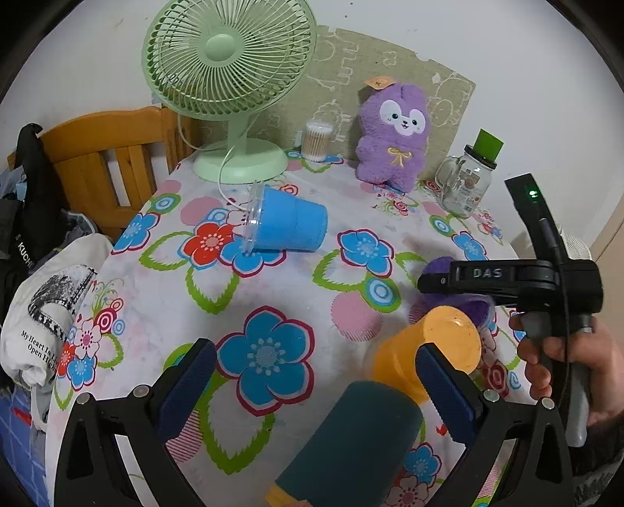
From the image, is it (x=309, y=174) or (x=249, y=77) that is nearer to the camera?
(x=249, y=77)

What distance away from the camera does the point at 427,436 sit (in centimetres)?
15.7

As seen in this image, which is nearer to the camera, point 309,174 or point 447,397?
point 447,397

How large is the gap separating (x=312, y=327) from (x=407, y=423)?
12.0 centimetres

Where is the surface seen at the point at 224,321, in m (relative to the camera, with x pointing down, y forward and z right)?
(0.045, 0.201, -0.080)

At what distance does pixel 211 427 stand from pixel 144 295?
5.68 inches

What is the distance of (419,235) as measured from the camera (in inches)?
13.39

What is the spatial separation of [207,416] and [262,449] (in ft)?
0.158

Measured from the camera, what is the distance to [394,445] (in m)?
0.111

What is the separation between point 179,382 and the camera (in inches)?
2.85

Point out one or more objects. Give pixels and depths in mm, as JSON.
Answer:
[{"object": "teal cup", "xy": [351, 441], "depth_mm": 111}]

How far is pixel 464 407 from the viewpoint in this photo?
2.41 inches

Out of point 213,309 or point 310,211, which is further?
point 310,211

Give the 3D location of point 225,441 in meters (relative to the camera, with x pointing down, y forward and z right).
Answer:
(0.126, 0.136, -0.066)

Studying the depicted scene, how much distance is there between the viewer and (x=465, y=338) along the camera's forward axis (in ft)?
0.451

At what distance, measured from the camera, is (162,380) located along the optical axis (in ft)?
0.230

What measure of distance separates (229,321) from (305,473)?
14.4cm

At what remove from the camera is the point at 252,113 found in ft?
0.858
